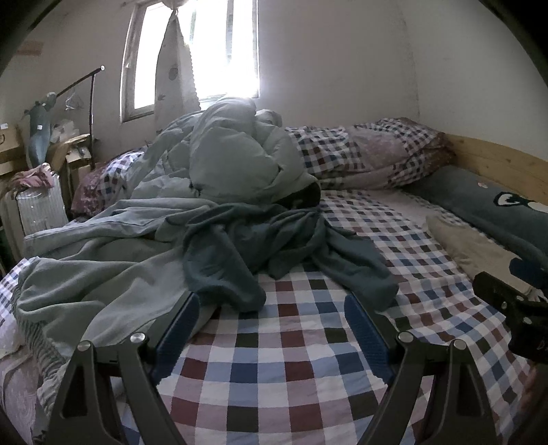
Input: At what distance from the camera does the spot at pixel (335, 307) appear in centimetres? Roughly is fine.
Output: 26 centimeters
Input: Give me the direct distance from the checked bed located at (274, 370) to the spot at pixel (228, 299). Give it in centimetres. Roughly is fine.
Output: 11 centimeters
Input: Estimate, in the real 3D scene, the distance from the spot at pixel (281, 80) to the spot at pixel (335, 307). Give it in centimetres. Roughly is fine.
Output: 130 centimeters
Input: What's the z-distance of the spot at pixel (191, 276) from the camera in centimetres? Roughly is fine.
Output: 26 centimeters
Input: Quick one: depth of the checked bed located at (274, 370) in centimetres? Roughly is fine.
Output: 17 centimeters
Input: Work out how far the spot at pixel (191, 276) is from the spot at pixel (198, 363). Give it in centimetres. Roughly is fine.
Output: 11 centimeters
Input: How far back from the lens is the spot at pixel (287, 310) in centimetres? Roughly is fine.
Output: 26 centimeters
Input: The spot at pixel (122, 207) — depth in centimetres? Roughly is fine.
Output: 46 centimeters
